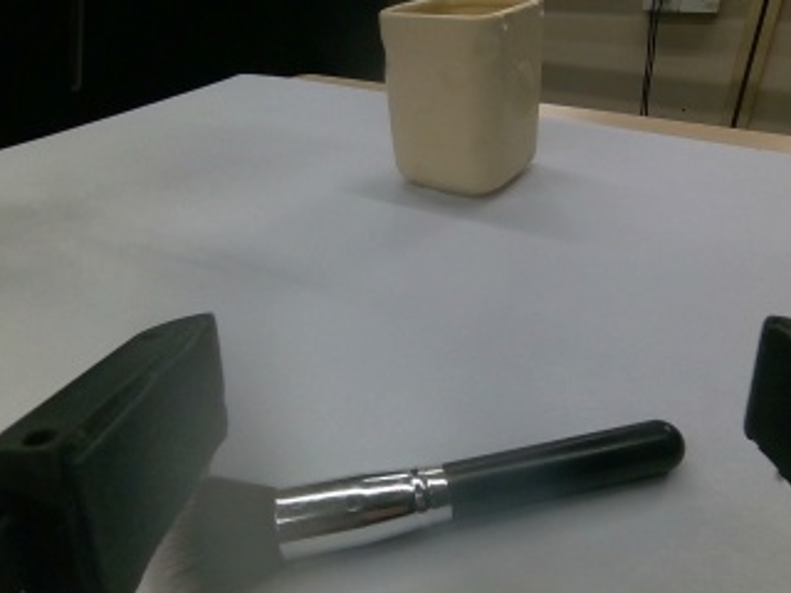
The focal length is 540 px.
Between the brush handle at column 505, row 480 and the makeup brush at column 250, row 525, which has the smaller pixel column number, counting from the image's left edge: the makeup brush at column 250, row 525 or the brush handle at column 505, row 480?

the makeup brush

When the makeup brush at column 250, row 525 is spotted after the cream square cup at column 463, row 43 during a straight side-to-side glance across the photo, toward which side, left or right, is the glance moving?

left

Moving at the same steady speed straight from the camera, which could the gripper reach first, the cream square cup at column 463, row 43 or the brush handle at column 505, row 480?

the brush handle

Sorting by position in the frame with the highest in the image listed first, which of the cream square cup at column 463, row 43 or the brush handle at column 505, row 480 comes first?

the cream square cup

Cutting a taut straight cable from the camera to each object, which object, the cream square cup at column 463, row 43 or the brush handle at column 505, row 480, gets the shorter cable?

the brush handle

